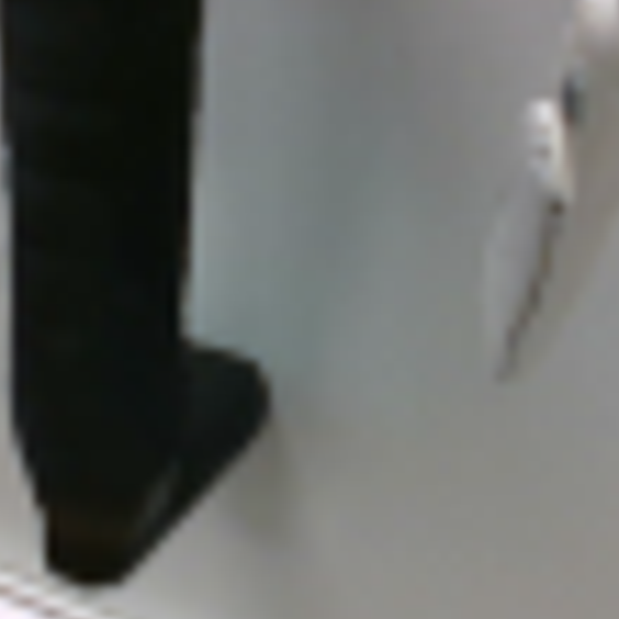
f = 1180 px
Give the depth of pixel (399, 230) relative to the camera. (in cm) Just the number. 25.6
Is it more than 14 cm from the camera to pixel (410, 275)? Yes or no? Yes.
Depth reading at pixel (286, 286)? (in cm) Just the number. 27.5
